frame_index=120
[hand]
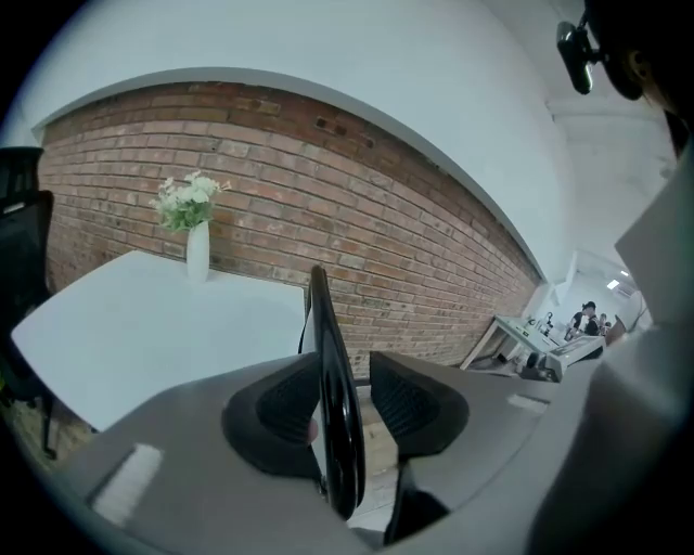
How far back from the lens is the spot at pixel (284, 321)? 449 mm.
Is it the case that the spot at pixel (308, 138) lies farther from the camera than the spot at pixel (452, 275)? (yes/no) No.
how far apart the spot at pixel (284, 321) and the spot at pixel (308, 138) 606 mm.
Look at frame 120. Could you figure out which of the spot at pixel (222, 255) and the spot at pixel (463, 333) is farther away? The spot at pixel (463, 333).
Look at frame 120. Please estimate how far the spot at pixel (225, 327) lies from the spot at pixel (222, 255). 326 mm.
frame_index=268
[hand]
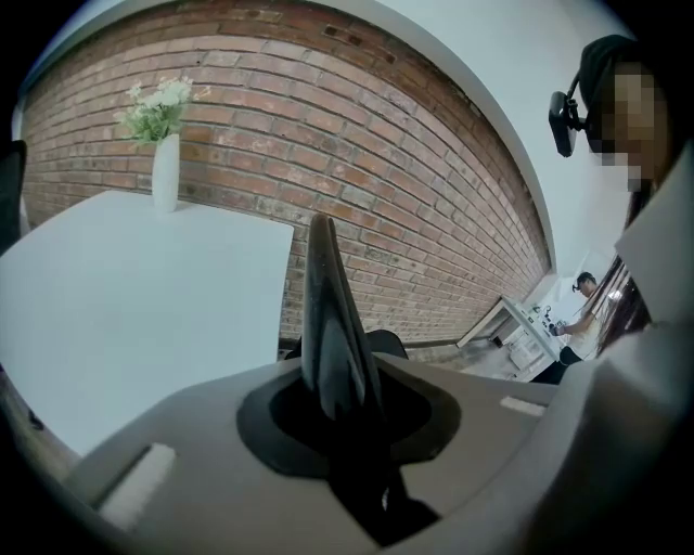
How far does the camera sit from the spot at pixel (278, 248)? 376 mm.
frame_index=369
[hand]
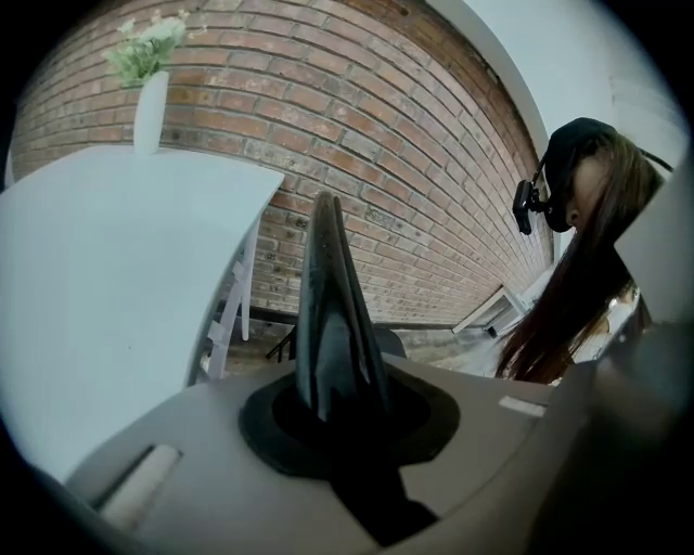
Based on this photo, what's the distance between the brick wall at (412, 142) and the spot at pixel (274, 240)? 559 mm.
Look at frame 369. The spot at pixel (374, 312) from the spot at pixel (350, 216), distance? 664 mm.
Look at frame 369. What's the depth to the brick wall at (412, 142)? 403 mm.
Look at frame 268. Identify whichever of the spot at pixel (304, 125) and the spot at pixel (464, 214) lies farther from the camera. The spot at pixel (464, 214).
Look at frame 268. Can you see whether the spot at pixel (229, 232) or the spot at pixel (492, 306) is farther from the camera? The spot at pixel (492, 306).
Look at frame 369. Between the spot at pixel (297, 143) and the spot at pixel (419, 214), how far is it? 485 mm.
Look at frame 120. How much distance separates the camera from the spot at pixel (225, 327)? 337 mm.
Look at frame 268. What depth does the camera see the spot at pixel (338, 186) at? 474 mm.
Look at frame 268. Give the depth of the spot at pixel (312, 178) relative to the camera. 442 mm.
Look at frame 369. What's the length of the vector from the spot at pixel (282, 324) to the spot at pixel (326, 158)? 820 mm.
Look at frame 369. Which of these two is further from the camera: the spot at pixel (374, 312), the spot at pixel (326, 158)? The spot at pixel (374, 312).
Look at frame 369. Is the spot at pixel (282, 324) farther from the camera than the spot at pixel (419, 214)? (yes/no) Yes.
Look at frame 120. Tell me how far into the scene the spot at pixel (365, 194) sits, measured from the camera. 584 mm.
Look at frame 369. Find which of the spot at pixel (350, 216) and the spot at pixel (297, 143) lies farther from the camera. The spot at pixel (350, 216).
